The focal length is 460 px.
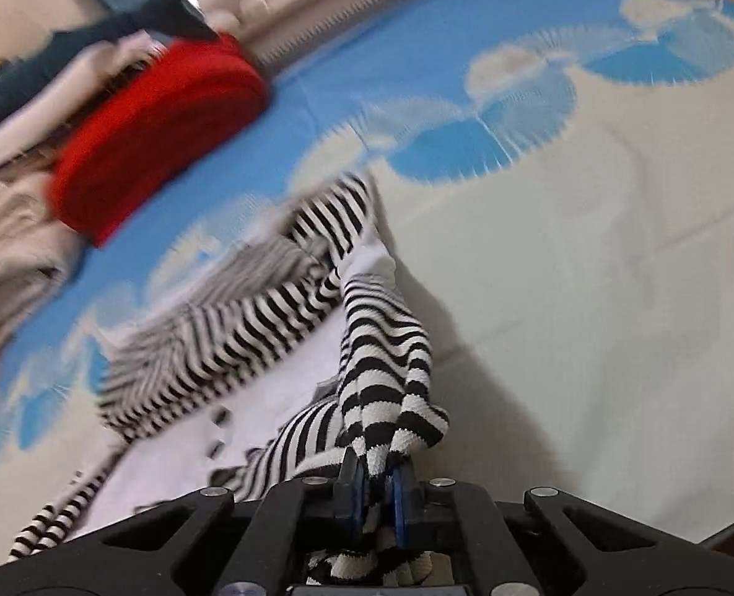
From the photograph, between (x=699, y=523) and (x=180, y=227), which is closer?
(x=699, y=523)

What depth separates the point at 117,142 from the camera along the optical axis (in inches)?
34.94

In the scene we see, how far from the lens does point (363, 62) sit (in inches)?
35.36

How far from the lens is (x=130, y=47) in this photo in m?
0.937

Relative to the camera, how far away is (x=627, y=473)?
0.792 ft

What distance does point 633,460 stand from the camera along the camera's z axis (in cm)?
24.5

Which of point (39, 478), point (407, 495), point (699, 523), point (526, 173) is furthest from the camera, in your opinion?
point (39, 478)

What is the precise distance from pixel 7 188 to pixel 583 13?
1.368 m

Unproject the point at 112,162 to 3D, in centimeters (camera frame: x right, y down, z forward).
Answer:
(-57.7, -32.4, 91.5)

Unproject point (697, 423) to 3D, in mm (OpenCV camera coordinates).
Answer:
(213, 74, 235)

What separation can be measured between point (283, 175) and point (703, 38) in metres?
0.699

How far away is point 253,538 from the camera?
0.069 m

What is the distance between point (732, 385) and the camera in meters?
0.235

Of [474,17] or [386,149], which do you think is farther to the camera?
[474,17]

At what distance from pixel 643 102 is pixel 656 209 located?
0.627ft

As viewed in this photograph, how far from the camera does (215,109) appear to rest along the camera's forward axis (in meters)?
0.918

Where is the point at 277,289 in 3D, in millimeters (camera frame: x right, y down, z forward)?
(-84, -9, 431)

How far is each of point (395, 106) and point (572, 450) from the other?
594 millimetres

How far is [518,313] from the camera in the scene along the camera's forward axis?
361mm

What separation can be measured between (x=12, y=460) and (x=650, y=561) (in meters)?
1.072

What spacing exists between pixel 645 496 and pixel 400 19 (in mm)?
1118

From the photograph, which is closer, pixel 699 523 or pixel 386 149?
pixel 699 523

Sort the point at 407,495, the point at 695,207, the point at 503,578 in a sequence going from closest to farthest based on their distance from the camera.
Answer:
the point at 503,578 → the point at 407,495 → the point at 695,207
